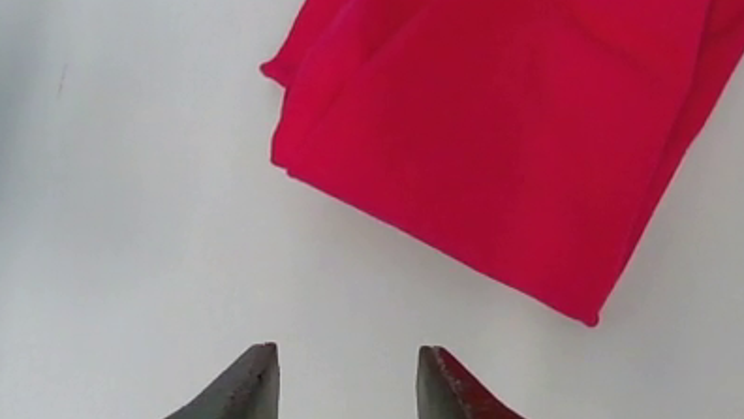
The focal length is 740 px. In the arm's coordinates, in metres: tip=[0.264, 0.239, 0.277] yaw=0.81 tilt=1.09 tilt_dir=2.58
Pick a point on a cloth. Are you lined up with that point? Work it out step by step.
Cloth: at (513, 47)
Where the gripper would land if lowered straight down: (535, 384)
Error right in the image ~ 0.005 m (measured in the arm's xy plane; from this camera angle, the point appears left of the landing spot)
Error up in the image ~ 0.168 m
Image right, in the arm's axes = (cos(yaw), sin(yaw)) = (cos(0.81), sin(0.81)) = (0.689, 0.724)
Image up, in the arm's axes = (-sin(yaw), cos(yaw)) = (-0.724, 0.689)
Move = error right * image right + error up * image up = 0.005 * (0.689, 0.724) + 0.168 * (-0.724, 0.689) = (-0.118, 0.119) m
Target = tip + move = (0.264, 0.239) + (-0.118, 0.119) = (0.146, 0.358) m
Length of the move = sqrt((-0.118)**2 + 0.119**2) = 0.168 m
Lined up (within 0.02 m)? 0.168 >= 0.02, so no
